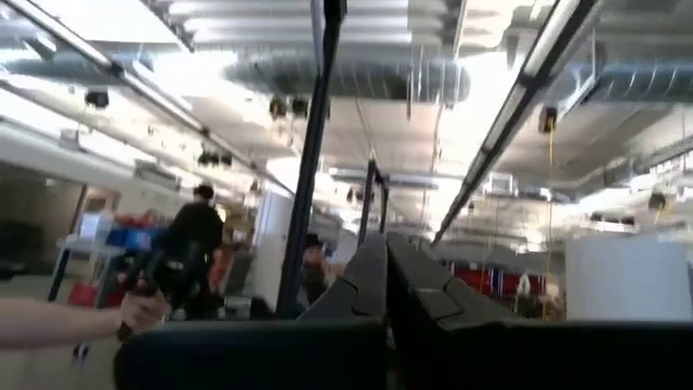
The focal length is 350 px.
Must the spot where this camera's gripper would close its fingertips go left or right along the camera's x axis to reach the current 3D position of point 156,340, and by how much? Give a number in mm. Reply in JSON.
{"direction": "left", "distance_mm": 29}

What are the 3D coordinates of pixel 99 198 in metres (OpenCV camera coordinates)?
(-3.137, 0.076, 4.452)

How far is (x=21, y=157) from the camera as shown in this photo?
3.886m

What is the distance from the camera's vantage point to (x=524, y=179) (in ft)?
15.959

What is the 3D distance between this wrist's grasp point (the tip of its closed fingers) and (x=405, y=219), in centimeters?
511.8

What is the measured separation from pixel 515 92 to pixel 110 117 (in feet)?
14.094

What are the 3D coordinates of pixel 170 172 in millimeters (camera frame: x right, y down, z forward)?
(-2472, -286, 4973)

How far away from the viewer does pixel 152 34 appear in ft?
8.466

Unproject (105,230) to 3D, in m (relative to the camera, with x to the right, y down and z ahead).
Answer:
(-2.560, 0.400, 3.734)

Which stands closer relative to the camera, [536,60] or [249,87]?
[536,60]

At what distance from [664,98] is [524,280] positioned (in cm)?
283.7

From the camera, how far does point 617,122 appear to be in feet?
10.855

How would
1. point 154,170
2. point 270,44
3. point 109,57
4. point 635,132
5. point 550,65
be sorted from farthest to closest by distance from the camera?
point 154,170
point 635,132
point 109,57
point 270,44
point 550,65

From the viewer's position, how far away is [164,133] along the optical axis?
14.893 ft

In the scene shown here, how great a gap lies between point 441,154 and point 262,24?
2783mm

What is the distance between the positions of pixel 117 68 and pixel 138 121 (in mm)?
1397

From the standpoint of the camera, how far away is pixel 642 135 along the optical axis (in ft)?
11.390

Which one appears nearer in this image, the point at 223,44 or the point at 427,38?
the point at 427,38

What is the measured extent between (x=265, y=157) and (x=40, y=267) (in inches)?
111.70

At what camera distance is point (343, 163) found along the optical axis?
506.9 cm

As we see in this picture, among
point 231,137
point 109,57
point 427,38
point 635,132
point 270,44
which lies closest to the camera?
point 427,38

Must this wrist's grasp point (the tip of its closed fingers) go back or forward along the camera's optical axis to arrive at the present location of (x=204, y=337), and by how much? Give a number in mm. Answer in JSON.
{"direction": "back", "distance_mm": 74}

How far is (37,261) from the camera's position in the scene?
3.807 metres

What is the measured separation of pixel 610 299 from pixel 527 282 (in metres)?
4.621

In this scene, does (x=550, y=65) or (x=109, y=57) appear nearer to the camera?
(x=550, y=65)

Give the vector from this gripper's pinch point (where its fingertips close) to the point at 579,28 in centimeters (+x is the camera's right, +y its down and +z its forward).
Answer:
(100.1, -72.4, 138.6)

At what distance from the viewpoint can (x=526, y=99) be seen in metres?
2.149
